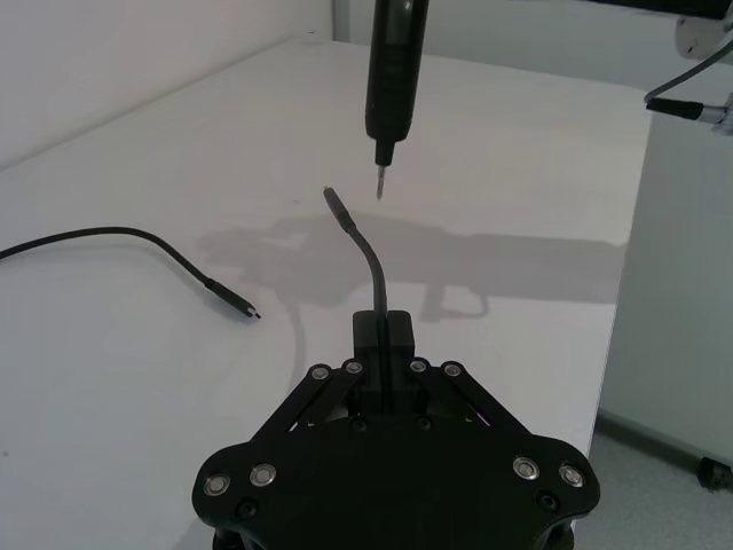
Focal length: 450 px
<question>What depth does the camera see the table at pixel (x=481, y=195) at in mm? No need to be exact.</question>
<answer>about 372 mm</answer>
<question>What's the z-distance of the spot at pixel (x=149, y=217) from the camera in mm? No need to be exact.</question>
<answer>about 349 mm</answer>
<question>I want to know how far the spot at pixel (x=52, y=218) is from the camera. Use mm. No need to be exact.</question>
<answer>about 346 mm</answer>
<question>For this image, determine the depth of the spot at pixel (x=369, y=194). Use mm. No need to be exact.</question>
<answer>about 373 mm</answer>
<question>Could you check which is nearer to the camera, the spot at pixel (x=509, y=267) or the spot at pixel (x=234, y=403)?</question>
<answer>the spot at pixel (x=234, y=403)</answer>
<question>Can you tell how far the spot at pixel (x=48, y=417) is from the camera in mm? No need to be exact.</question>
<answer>about 222 mm</answer>
